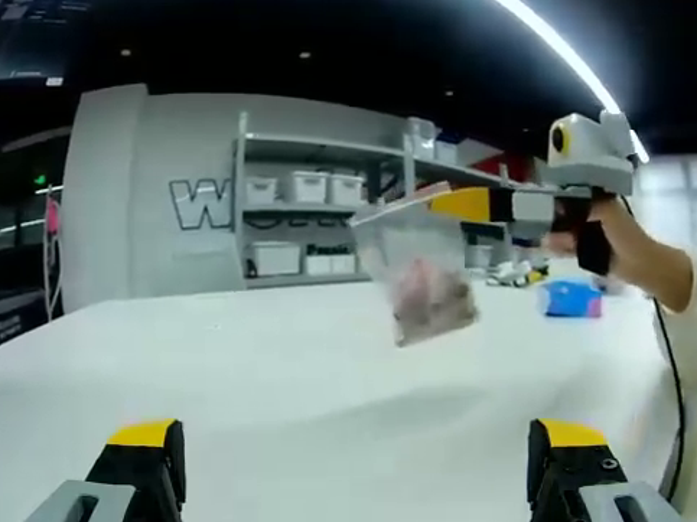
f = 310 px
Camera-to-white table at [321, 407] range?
Approx. 22.7 centimetres
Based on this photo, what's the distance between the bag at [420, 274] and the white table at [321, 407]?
Approx. 13.2 centimetres
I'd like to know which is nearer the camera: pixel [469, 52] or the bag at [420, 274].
The bag at [420, 274]
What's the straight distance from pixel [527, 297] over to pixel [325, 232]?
Approx. 246.7 centimetres
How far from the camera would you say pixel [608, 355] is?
Approx. 26.7 centimetres
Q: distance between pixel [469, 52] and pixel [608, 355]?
Approx. 310.6 centimetres
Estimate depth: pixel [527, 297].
Approx. 76.2 centimetres
